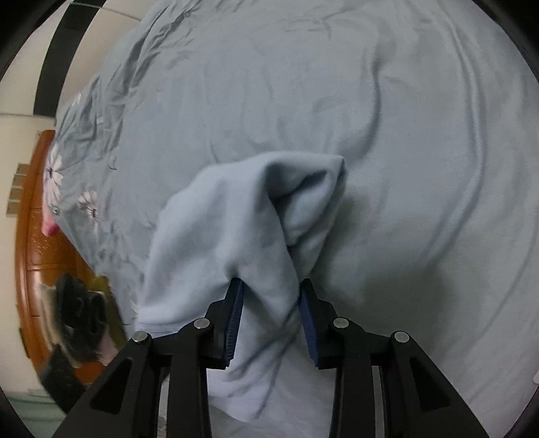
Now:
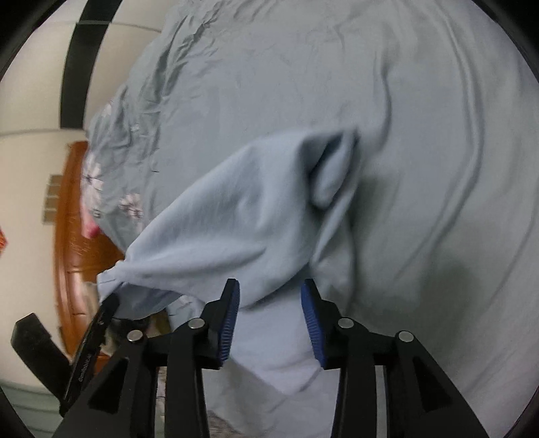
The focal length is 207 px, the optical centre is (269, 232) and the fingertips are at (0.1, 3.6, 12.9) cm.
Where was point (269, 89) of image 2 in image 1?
[239, 81]
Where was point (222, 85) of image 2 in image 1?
[191, 77]
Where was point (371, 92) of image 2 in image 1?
[359, 88]
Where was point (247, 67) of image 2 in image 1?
[220, 59]
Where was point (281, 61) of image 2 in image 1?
[258, 52]
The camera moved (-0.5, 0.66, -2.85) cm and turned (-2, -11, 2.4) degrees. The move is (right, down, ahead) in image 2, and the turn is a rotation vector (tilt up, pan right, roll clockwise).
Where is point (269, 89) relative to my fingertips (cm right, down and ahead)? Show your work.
In image 1: (239, 81)
Lens distortion: too large to triangulate
Estimated depth ≈ 16.5 cm
Right of the camera ≈ 0.0 cm
Down from the camera ≈ -13.9 cm
From the fingertips = (right, down, depth) - fingertips = (0.0, -13.9, 16.5) - (0.1, 3.6, 12.9) = (-0.1, -17.5, 3.6) cm
Would the fingertips close on that exact spot? no
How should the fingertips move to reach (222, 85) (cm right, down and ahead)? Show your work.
In image 1: (191, 77)
Lens distortion: too large to triangulate
Estimated depth ≈ 21.9 cm
Right of the camera ≈ -6.2 cm
Down from the camera ≈ -19.6 cm
From the fingertips = (right, down, depth) - fingertips = (-6.2, -19.6, 21.9) - (0.1, 3.6, 12.9) = (-6.3, -23.2, 9.0) cm
Would the fingertips close on that exact spot? no
